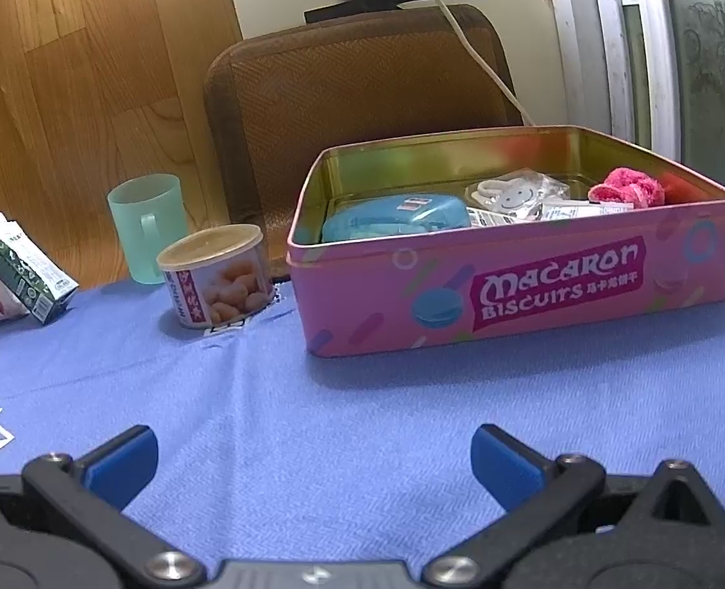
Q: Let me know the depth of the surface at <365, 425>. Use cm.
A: ~22.5 cm
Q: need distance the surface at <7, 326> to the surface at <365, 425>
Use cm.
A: ~45.4 cm
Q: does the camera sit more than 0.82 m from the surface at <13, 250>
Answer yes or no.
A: no
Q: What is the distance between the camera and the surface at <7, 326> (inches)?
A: ~17.1 in
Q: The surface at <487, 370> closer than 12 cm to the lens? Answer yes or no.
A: no
